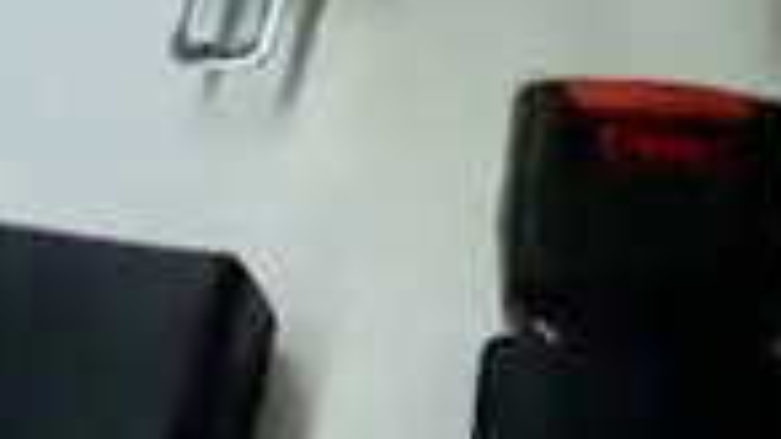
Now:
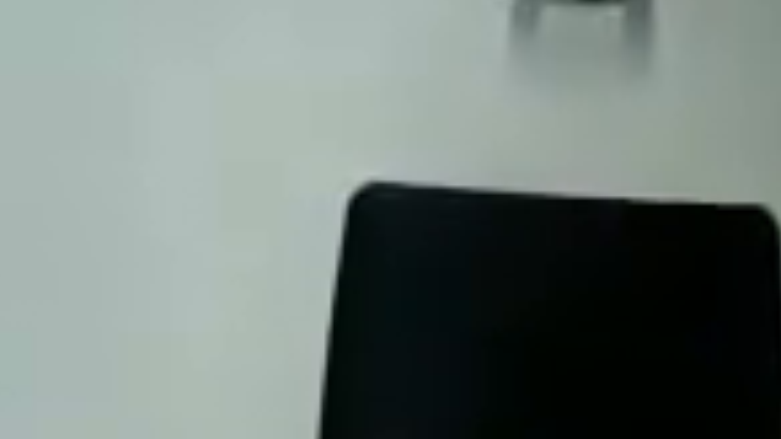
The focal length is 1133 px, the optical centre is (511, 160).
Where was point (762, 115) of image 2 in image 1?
[336, 174]
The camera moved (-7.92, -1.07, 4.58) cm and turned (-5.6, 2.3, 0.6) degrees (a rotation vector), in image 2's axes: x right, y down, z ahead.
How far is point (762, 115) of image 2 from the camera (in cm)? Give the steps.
In image 1: (336, 174)
Lens distortion: small
With the camera's turn undone = (336, 174) rotated by (5.6, -2.3, -0.6) degrees = (288, 65)
Parallax in x = 288 - 762 = -474 px
Pixels from centre = 288 - 511 = -223 px
Depth = (focal length * move right - pixels from centre * move ahead) / parallax = (1133 * (-7.92) - (-223) * 4.58) / (-474) = (-8973.36 - (-1021.34)) / (-474) = -7952.02 / (-474) = 16.8 cm
